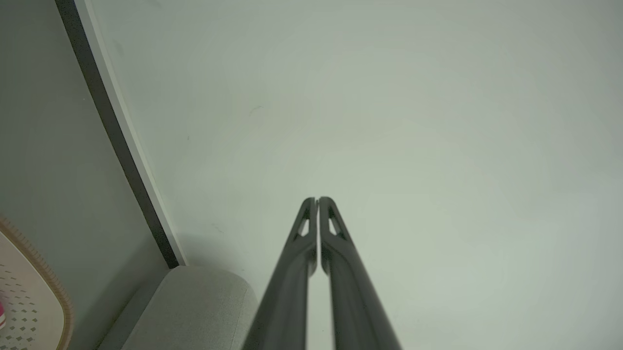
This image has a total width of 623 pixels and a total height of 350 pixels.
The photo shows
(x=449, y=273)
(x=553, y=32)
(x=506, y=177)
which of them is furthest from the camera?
(x=449, y=273)

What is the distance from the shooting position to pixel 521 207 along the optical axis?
666 millimetres

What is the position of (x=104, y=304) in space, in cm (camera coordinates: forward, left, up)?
(56.2, 50.7, -29.4)

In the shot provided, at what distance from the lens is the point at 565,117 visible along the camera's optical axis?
0.531 m

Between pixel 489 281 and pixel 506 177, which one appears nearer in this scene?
pixel 506 177

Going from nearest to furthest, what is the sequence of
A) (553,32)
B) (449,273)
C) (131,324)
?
(553,32)
(131,324)
(449,273)

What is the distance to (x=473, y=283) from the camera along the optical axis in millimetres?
842

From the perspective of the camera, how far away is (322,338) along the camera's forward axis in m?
1.043

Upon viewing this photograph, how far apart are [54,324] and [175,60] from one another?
502 mm

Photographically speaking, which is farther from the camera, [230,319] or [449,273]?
[449,273]

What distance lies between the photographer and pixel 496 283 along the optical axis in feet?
2.752

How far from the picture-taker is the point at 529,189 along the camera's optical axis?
0.633 metres

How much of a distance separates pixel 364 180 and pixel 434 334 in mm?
889

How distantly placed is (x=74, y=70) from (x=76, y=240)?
0.364m

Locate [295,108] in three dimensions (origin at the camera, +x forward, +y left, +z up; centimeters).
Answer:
(53.9, 3.5, 17.4)

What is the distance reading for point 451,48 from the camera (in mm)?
472

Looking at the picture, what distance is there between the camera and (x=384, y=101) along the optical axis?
529mm

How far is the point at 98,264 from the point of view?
54.7cm

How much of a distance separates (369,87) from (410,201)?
33.7 centimetres

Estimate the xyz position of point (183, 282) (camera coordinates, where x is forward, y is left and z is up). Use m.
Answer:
(0.615, 0.333, -0.257)

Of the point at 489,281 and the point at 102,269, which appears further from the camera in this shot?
the point at 489,281

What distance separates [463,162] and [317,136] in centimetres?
38.0

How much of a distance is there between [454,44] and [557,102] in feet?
0.967
